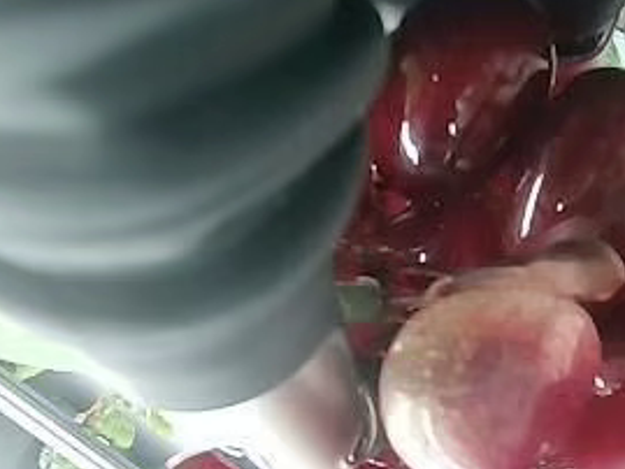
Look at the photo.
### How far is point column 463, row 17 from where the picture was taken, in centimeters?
Looks like 10.5 cm.

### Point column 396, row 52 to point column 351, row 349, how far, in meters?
About 0.041 m, straight-line.

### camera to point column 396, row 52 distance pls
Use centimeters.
Approximately 10.7 cm.

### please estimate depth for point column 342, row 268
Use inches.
I'd estimate 4.6 in.

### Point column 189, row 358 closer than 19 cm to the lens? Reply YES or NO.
YES

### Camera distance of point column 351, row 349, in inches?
I'd say 3.9 in.

